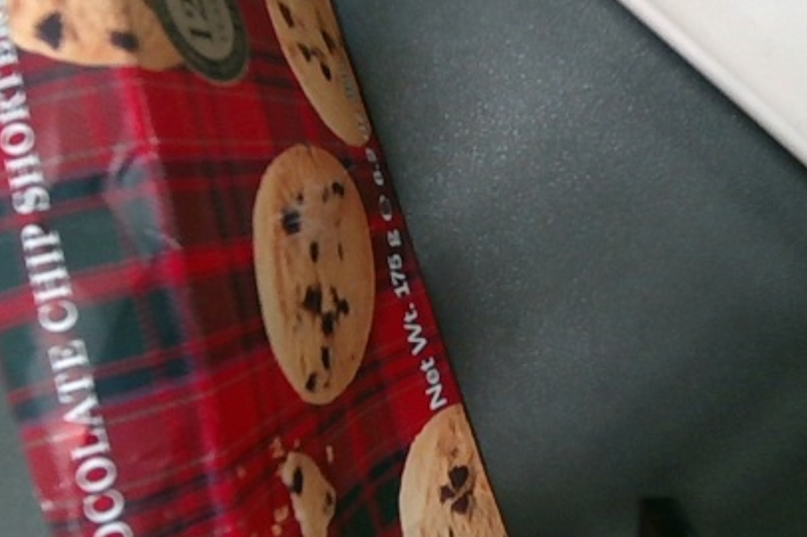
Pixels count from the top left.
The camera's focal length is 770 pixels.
Question: How far should the fingers shift up or down, in the wrist frame, to be in line with the box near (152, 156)? Measure in cm. Digits only. Positive means down.
Answer: -7.5

Question: Tell me which way, left or right, the TCP should go for the box.
Answer: left

